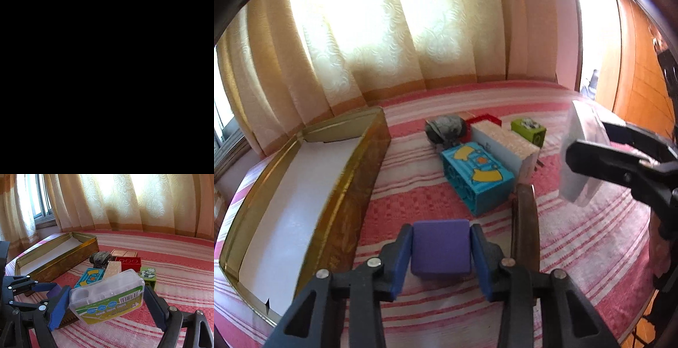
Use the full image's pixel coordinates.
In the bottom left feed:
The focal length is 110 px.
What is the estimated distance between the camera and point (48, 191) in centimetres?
52.0

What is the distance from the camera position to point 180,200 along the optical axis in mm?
294

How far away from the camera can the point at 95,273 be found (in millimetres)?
207

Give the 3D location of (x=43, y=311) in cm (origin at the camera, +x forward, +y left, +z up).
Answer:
(6.5, 5.0, -4.0)

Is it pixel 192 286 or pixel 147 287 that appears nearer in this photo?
pixel 147 287

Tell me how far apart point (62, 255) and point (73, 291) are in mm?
181

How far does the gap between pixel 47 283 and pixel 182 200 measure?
0.529 metres

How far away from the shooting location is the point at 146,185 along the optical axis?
0.321m

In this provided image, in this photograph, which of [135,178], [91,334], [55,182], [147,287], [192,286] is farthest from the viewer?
[55,182]

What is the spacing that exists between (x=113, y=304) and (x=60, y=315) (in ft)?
0.174

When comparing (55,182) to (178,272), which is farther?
(55,182)

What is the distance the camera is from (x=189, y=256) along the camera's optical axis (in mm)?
249

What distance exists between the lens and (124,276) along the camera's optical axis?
4.19 inches

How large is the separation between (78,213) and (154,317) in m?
0.591

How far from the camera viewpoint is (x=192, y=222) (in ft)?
1.016

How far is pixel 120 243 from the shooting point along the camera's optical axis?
38.4cm

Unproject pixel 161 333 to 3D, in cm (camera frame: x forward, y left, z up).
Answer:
(11.2, -8.1, -10.7)
